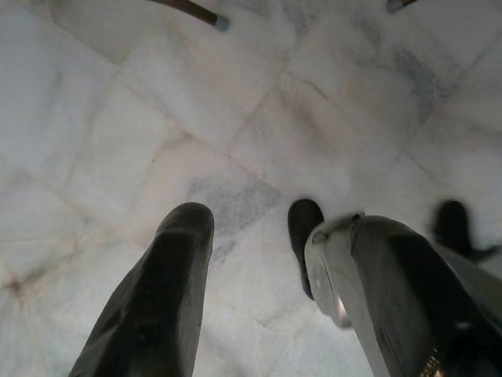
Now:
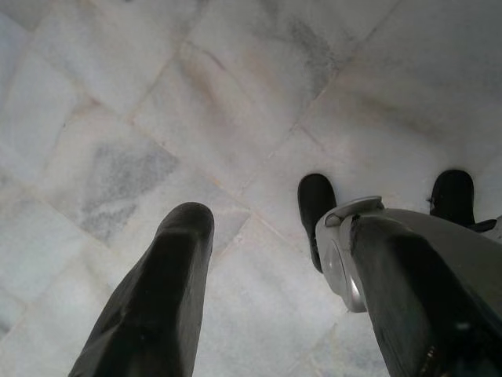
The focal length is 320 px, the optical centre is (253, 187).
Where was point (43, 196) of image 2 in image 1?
[130, 236]
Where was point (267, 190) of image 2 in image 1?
hidden
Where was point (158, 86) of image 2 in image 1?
[257, 117]
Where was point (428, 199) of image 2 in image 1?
out of view
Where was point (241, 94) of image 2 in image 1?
[345, 124]
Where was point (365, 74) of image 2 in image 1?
[472, 100]
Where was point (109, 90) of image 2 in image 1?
[203, 123]
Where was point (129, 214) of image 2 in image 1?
[226, 252]
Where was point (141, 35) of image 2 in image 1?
[238, 66]
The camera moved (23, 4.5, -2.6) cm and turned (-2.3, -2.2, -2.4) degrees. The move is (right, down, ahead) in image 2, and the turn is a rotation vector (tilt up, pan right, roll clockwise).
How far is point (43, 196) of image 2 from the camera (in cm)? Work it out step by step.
Match in image 1: (130, 236)
Lens distortion: small
With the camera's turn undone = (130, 236) rotated by (2.3, 2.2, 2.4) degrees = (143, 218)
Disparity in x = 143 − 43 = 100 px
Pixels from centre = 143 − 253 = -110 px
Depth = (focal length × move right − pixels from centre × move ahead) / disparity = (320 × 23 − (-110) × (-2.6)) / 100 = (7360 − 286) / 100 = 7074 / 100 = 70.7 cm
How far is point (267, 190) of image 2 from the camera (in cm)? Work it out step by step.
Match in image 1: hidden, so can't triangulate
Depth ≈ 63.7 cm
